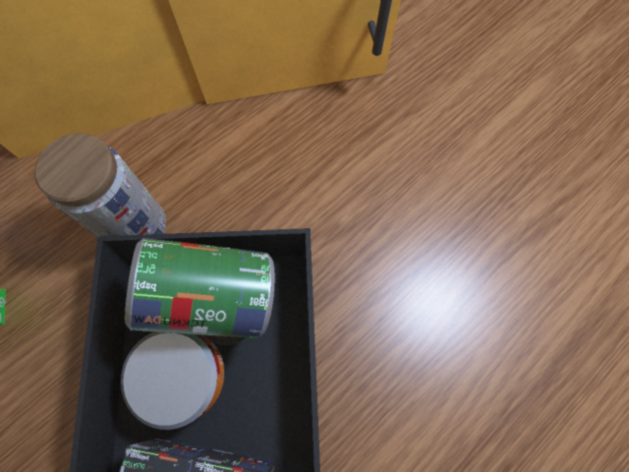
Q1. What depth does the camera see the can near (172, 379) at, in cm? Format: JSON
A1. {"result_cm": 39.3}

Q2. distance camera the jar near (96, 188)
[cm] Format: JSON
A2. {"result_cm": 36.6}

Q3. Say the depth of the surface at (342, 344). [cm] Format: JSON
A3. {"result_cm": 46.7}

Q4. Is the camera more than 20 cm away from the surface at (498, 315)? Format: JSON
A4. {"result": true}

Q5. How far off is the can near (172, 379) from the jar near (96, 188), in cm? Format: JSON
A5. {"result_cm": 17.3}

